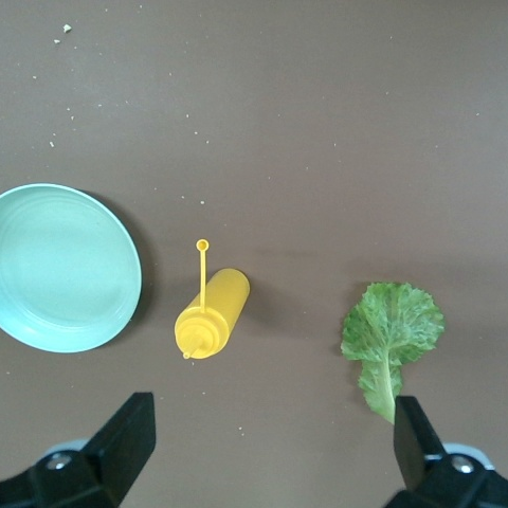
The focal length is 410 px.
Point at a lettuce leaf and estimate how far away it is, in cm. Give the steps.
Location: (393, 327)
Opposite edges: (360, 386), (414, 288)
Size in pixels = √((414 − 360)² + (386 − 288)²) = 112 px
Real size ≈ 13.6 cm
Depth = focal length × real size ÷ size in pixels = 410 × 13.6 ÷ 112 = 49.8 cm
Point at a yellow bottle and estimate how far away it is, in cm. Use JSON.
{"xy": [204, 325], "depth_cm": 34.4}
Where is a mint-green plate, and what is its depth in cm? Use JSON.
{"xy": [54, 264], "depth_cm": 48.3}
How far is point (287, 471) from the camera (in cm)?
54.9
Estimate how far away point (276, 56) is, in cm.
43.7
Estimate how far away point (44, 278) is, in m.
0.487
